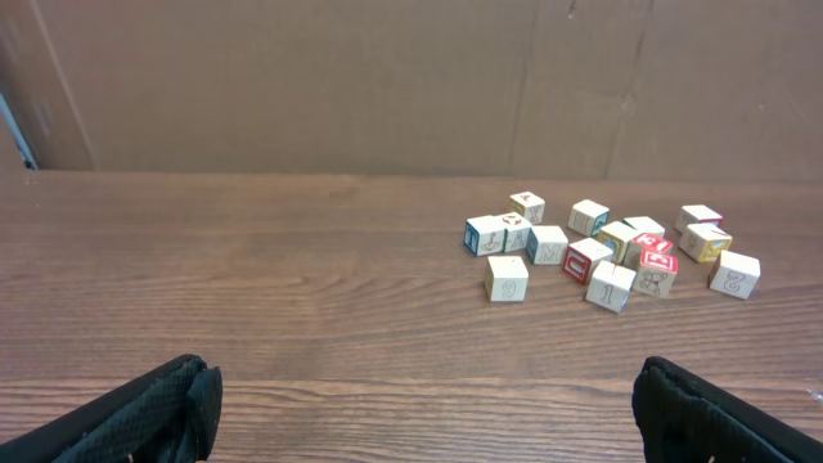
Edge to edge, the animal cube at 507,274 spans 0.036 metres.
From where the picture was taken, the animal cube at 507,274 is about 0.360 metres away.
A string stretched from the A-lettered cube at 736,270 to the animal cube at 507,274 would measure 0.211 metres.
